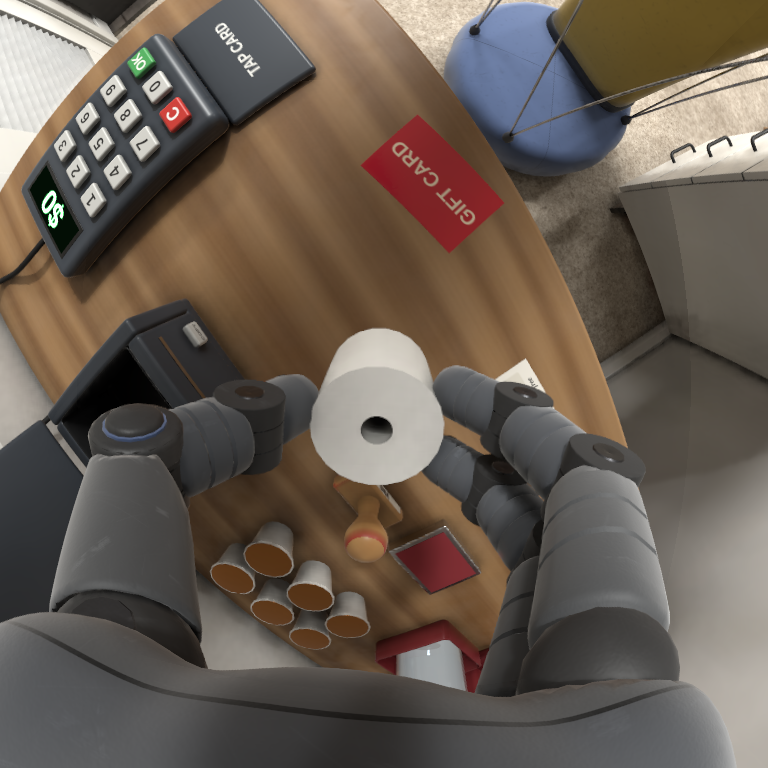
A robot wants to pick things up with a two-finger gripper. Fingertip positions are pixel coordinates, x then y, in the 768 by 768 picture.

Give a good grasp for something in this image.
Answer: [[241, 526], [309, 551]]

